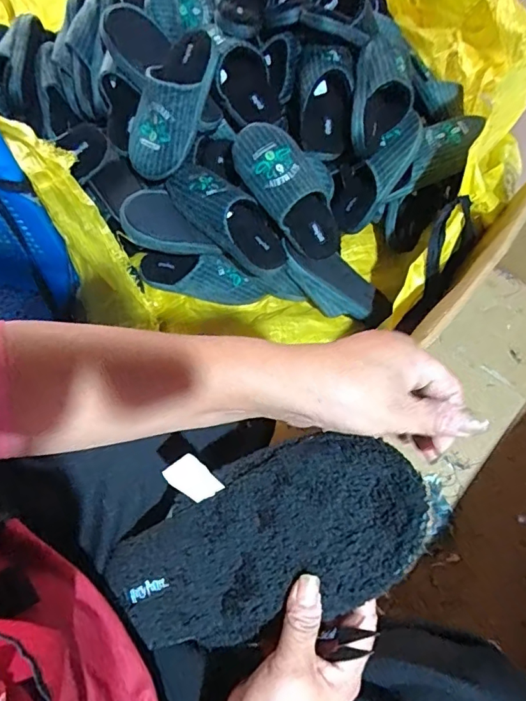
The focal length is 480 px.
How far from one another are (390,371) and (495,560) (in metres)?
0.64

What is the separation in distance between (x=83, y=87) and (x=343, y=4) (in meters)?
0.52

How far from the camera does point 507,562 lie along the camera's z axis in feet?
2.48

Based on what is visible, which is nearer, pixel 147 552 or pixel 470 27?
pixel 147 552

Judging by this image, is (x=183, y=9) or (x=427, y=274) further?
(x=183, y=9)

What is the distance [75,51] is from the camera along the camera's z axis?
913 mm

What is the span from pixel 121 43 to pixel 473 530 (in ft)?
3.38

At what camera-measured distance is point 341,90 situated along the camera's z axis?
2.896 feet

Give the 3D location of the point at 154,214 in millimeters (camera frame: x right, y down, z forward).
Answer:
(-191, -239, 846)

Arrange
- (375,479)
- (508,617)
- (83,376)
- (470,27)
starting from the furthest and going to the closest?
(470,27), (508,617), (375,479), (83,376)

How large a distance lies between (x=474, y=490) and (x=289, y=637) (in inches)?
23.69

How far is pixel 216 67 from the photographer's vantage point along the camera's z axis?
84.3 centimetres

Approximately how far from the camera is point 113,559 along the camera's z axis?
384 millimetres

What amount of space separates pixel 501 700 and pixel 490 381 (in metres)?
0.65

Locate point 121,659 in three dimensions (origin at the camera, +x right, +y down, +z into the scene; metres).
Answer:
(-0.096, 0.211, 0.329)

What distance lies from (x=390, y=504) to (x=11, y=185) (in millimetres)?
747

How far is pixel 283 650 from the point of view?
0.30 m

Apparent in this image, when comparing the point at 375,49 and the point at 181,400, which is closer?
the point at 181,400

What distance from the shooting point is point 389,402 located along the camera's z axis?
28.1cm

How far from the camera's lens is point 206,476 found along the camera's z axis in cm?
36.3

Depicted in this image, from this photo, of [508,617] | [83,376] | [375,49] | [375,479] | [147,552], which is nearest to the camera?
[83,376]

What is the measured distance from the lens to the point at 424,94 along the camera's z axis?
3.399 ft

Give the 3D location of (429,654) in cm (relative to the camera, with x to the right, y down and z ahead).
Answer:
(12.8, 23.4, 37.2)
